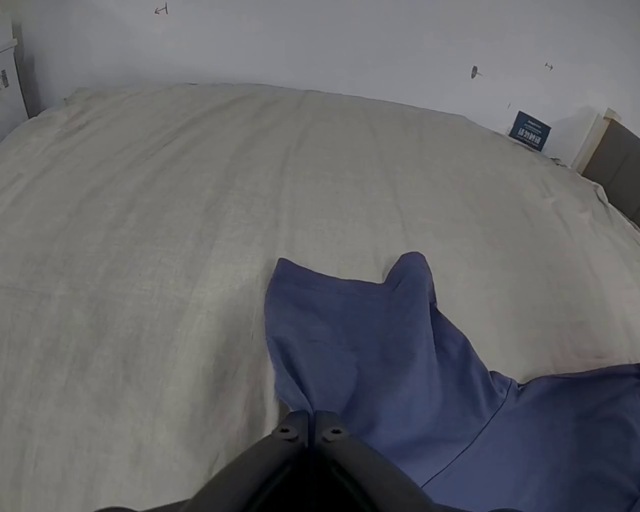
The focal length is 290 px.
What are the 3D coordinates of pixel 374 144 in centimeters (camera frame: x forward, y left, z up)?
(46.2, -9.3, 19.2)

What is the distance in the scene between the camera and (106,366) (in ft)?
0.508

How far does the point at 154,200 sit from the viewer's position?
27.9 centimetres

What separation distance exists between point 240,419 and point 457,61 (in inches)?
40.37

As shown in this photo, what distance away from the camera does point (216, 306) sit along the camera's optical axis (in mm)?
203

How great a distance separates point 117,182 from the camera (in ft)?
0.979

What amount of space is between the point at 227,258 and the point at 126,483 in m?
0.191

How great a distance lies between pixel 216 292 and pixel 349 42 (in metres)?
0.836

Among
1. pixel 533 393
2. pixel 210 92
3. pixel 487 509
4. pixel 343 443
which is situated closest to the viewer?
pixel 343 443

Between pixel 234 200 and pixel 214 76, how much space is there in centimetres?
73.5

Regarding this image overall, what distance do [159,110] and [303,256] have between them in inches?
20.38

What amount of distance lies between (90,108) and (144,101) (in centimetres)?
18.5

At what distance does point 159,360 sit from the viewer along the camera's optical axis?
0.167 m

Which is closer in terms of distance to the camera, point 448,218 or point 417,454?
point 417,454

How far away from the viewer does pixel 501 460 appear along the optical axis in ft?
0.466

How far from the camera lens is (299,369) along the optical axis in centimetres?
16.9

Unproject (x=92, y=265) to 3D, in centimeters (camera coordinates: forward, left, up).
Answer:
(20.9, 20.9, -0.2)

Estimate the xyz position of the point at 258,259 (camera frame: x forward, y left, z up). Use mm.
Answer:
(241, 53, -2)

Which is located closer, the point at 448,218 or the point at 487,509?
the point at 487,509

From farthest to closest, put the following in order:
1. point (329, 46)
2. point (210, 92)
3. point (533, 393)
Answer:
point (329, 46)
point (210, 92)
point (533, 393)

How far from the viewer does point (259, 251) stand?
24.7 cm

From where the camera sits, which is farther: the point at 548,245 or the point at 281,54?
the point at 281,54

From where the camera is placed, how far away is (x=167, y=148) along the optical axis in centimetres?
36.6
